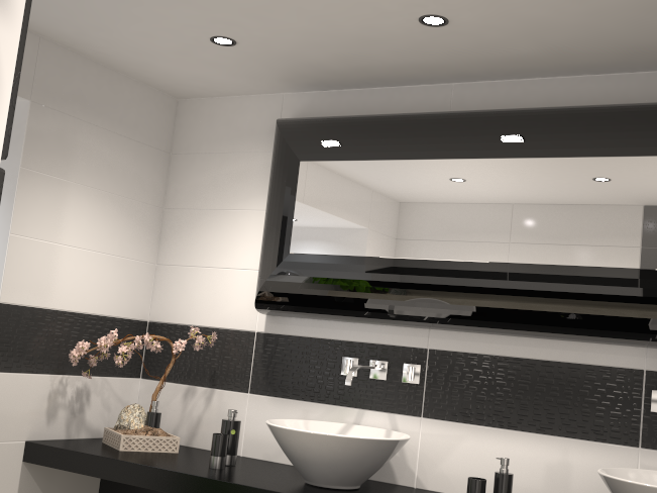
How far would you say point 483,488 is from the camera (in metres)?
2.97

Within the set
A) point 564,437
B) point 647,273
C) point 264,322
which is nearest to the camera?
point 647,273

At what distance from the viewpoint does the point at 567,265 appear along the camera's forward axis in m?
3.15

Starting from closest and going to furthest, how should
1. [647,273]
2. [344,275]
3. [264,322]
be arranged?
1. [647,273]
2. [344,275]
3. [264,322]

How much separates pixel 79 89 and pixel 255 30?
0.99 metres

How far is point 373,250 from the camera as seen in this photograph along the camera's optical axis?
11.6ft

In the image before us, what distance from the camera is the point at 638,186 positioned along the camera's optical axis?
3.07 meters

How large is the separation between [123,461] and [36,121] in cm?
145

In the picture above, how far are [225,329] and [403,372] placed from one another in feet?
3.08

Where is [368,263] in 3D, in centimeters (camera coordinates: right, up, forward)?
(16, -7, 356)

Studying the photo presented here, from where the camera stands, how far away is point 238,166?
4282 millimetres

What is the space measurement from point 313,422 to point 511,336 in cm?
89

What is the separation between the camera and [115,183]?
418 cm

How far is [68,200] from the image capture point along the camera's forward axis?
12.9ft

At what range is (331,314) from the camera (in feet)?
12.3

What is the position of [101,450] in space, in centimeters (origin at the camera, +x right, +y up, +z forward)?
(-94, -85, 375)

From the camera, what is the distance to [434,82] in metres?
3.80

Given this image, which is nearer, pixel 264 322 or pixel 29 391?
pixel 29 391

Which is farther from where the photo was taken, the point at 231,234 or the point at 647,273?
the point at 231,234

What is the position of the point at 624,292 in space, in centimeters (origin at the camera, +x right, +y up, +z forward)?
(102, -16, 305)

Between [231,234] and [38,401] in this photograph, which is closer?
[38,401]

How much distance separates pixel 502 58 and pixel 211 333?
1.84m

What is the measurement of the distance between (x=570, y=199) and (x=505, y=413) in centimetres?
88
